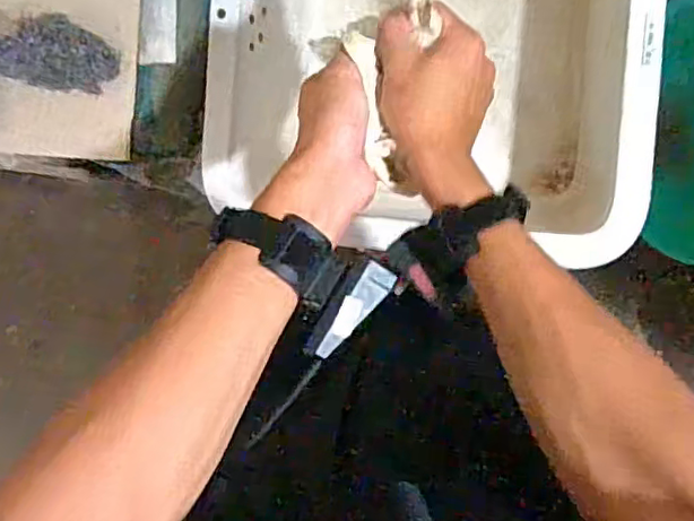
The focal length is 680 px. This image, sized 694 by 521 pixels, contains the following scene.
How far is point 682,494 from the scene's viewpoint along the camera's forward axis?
313 millimetres

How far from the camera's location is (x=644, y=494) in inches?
12.74

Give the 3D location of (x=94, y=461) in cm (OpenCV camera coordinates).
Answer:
(-11.7, 9.2, 34.6)

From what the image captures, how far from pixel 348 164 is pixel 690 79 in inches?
28.53

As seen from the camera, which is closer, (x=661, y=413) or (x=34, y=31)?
(x=661, y=413)

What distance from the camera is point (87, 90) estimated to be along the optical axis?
68.3 cm

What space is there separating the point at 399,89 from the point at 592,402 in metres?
0.222

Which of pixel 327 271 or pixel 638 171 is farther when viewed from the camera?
pixel 638 171

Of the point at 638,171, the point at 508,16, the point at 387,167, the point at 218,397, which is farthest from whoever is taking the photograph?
the point at 508,16

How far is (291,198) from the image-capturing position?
1.327ft

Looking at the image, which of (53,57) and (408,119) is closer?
(408,119)

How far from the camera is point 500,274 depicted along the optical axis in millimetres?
396

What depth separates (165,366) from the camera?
368mm

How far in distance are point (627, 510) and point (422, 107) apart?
25.1 centimetres

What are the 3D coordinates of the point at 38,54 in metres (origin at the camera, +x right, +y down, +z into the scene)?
(-0.300, -0.204, 0.677)

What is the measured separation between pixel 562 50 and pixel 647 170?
0.251m

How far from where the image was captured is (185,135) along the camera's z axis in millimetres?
729

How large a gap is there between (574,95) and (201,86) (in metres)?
0.436

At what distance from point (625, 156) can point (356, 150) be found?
319mm

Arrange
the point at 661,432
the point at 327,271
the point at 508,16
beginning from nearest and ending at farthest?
the point at 661,432 → the point at 327,271 → the point at 508,16

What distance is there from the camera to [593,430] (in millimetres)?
347

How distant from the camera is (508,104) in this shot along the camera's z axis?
792mm

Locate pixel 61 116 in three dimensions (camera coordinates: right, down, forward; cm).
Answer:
(-28.3, -14.6, 69.5)
